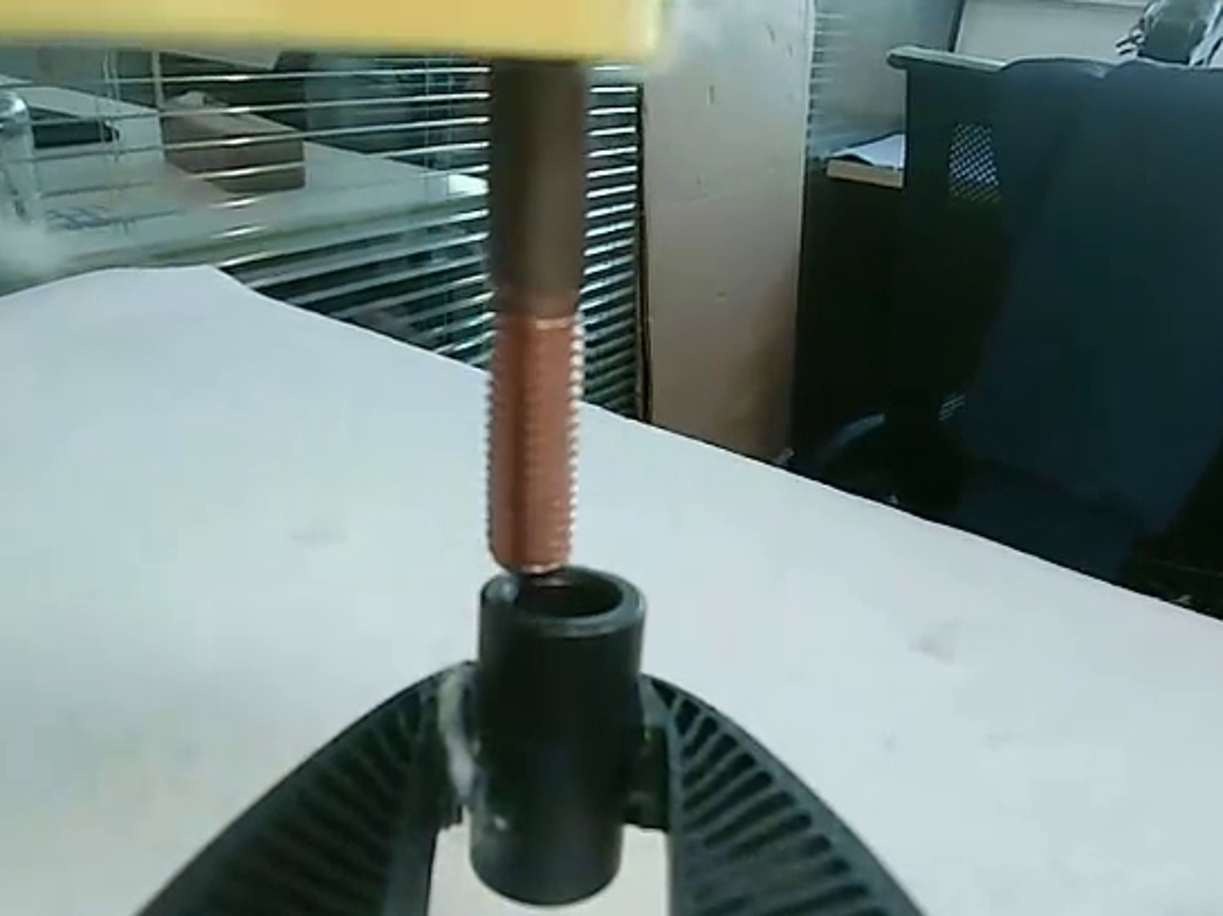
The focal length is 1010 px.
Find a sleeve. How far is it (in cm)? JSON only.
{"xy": [555, 742], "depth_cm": 11.7}
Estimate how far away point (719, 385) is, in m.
1.46
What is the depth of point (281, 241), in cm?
86.5
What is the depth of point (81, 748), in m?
0.30
